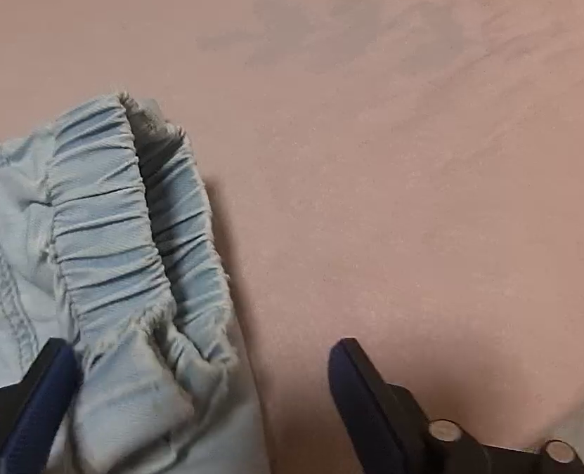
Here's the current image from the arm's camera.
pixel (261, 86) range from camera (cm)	19.6
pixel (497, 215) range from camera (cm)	14.6
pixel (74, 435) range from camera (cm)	8.9
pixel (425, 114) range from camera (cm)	17.4
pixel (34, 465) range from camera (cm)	6.6
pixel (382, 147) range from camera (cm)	16.8
